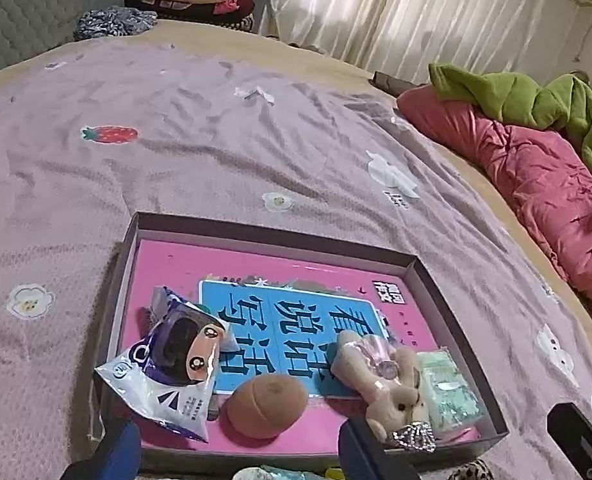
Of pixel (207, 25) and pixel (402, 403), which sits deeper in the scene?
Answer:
pixel (207, 25)
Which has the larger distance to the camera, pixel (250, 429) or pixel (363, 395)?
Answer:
pixel (363, 395)
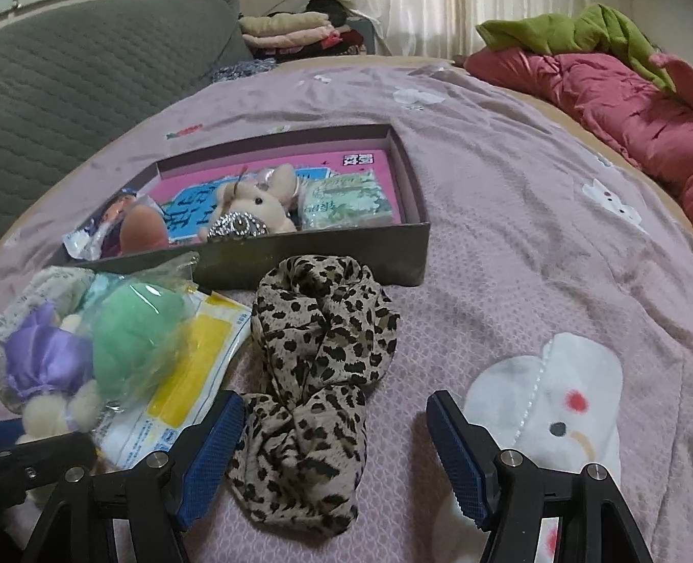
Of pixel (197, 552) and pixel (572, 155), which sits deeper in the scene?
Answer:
pixel (572, 155)
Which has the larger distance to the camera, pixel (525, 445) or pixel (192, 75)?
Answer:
pixel (192, 75)
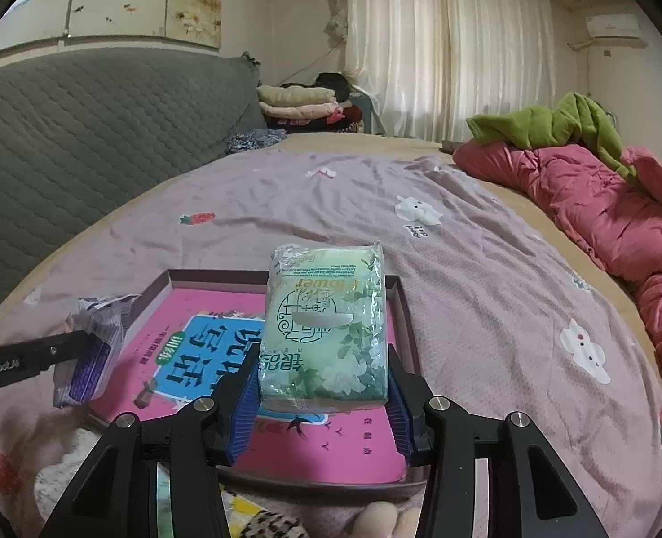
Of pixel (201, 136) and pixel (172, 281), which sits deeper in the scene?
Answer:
pixel (201, 136)
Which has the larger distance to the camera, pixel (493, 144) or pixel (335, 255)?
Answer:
pixel (493, 144)
